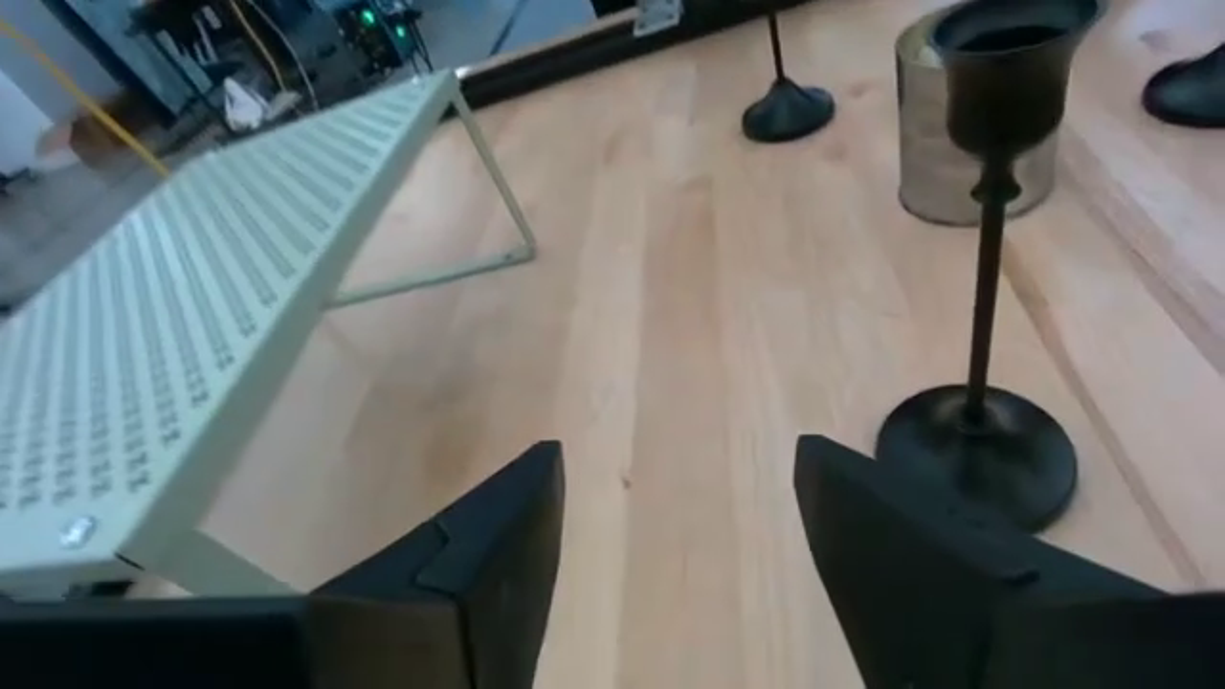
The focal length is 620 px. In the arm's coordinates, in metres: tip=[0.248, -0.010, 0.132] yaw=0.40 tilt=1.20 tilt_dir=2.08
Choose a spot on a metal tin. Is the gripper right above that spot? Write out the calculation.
Metal tin: pixel (938, 169)
Going straight down, the gripper lands: below the picture
Error right in the picture ≈ 0.134 m
Error up in the picture ≈ 0.233 m
Picture right, in the arm's axes = (cos(yaw), sin(yaw)) = (cos(0.40), sin(0.40)) = (0.921, 0.389)
Picture up, in the arm's axes = (-sin(yaw), cos(yaw)) = (-0.389, 0.921)
Move = error right * picture right + error up * picture up = 0.134 * (0.921, 0.389) + 0.233 * (-0.389, 0.921) = (0.033, 0.267) m
Target = tip + move = (0.248, -0.010) + (0.033, 0.267) = (0.281, 0.257) m
Distance to move = sqrt(0.033^2 + 0.267^2) = 0.269 m
Lined up (within 0.02 m)? 0.269 >= 0.02, so no
